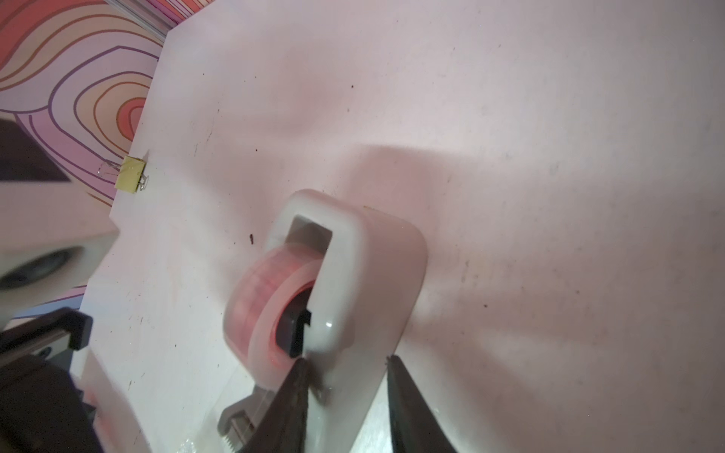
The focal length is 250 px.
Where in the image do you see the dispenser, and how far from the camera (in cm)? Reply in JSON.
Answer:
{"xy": [369, 275], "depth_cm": 8.9}

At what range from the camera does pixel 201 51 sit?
0.382 metres

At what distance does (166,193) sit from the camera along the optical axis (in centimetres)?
34.1

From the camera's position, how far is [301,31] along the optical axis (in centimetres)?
23.1

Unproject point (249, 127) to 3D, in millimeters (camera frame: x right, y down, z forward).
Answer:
(-101, -90, 248)

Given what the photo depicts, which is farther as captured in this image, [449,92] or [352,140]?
[352,140]

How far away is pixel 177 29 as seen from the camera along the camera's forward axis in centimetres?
49.1

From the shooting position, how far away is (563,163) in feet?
0.322

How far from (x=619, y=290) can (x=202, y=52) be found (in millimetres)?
501

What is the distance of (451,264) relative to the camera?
0.379 feet

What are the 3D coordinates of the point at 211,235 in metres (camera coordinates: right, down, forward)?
(-0.137, 0.008, 0.247)

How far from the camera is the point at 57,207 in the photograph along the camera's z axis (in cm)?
7.5

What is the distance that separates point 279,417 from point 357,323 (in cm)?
3.7

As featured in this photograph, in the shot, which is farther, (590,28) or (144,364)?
(144,364)

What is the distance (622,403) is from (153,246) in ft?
1.375

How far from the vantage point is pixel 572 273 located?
91 mm

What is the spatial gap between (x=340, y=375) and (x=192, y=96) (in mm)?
418

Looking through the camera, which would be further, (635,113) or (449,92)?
(449,92)
